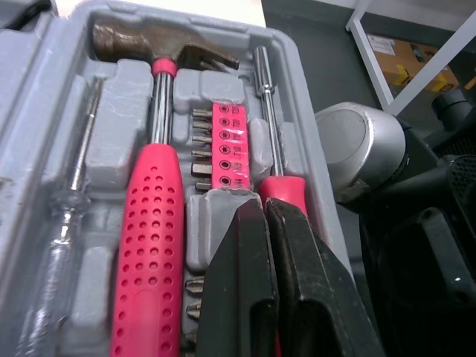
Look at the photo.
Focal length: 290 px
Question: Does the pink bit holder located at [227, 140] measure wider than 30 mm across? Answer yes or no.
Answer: No

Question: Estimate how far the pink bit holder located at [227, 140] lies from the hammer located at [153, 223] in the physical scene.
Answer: About 48 mm

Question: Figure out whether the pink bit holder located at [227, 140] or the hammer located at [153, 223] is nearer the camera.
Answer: The hammer

